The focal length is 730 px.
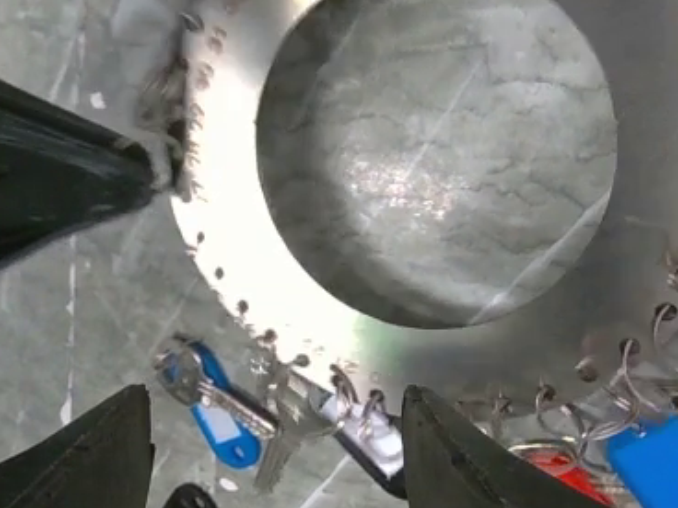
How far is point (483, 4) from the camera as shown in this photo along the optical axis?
171 millimetres

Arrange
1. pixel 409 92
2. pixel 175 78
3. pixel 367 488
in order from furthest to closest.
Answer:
pixel 367 488
pixel 175 78
pixel 409 92

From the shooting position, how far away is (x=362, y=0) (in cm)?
18.6

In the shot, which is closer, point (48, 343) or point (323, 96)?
point (323, 96)

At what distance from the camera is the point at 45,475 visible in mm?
91

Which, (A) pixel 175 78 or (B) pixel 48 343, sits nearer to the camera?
(A) pixel 175 78

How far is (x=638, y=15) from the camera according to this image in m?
0.157

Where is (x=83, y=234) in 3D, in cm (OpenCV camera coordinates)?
(-9.4, -0.7, 26.3)

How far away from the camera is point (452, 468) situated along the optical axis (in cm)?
9.8

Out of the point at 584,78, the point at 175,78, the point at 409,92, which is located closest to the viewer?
the point at 584,78

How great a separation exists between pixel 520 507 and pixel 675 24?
0.372ft

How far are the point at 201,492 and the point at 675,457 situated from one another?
16.8 centimetres

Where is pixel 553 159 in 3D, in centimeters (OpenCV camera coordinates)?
(4.9, -2.2, 17.3)

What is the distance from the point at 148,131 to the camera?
22.5cm

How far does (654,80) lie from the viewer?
158mm

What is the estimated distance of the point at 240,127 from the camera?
202mm

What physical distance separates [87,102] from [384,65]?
111mm

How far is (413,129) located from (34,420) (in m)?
0.228

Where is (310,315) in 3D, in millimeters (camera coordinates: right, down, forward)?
(-8, 18, 208)

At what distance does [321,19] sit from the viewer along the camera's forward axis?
0.192 m

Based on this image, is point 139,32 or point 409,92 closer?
point 409,92

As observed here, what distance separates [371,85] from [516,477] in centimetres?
12.1
